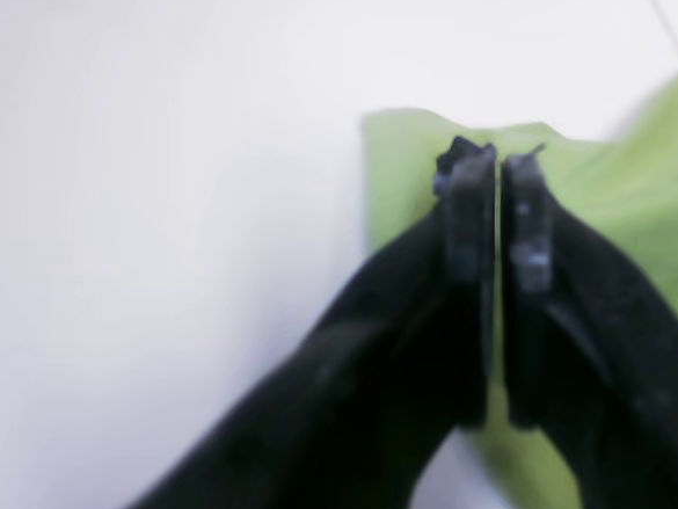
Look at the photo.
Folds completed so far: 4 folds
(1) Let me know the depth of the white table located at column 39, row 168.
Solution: It's about 27.1 cm away.
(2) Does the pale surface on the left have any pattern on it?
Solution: No, it looks plain.
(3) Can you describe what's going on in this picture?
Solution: A dark two-fingered gripper reaches in from the bottom over a piece of light green cloth. The cloth lies on a plain white surface, and the image is rather blurry.
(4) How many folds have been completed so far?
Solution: 4 folds have been completed so far.
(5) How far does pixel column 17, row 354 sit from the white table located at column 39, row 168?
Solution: 6.9 cm or so.
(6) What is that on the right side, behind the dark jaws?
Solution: It's a piece of light green cloth.
